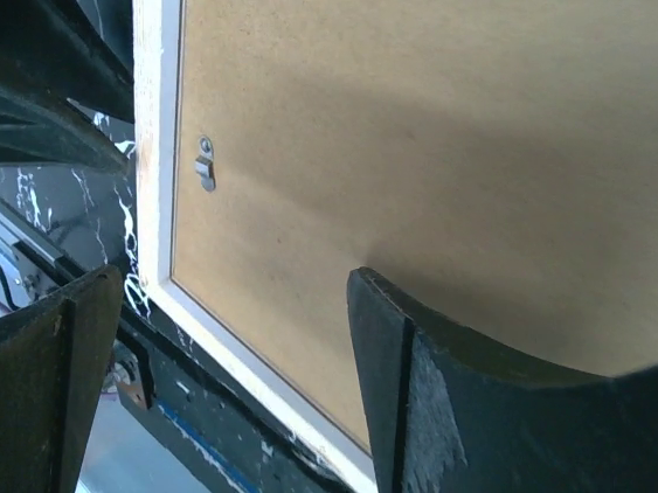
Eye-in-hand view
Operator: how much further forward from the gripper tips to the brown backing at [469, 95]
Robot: Around 1.5 cm
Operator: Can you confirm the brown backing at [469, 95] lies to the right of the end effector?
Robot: Yes
